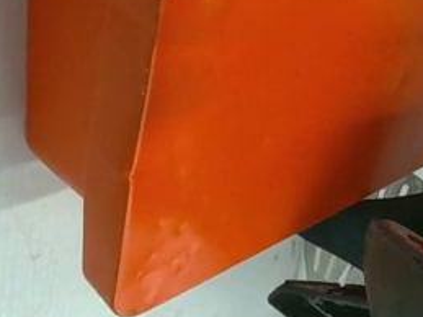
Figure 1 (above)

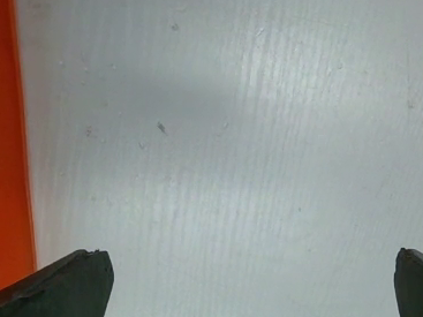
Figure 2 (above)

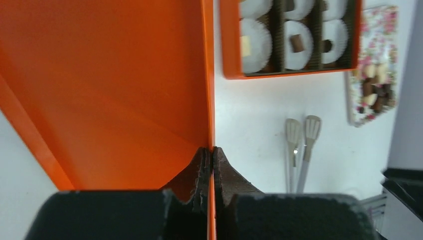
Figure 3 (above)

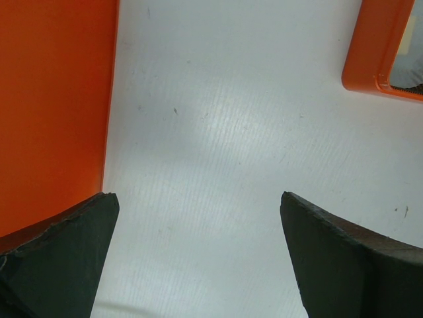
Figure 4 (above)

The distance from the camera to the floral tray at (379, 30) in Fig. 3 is 585 millimetres.
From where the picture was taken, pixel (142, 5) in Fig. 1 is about 154 millimetres away.
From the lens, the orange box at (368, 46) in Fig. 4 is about 268 millimetres away.
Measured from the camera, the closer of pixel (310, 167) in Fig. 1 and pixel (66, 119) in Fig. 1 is pixel (66, 119) in Fig. 1.
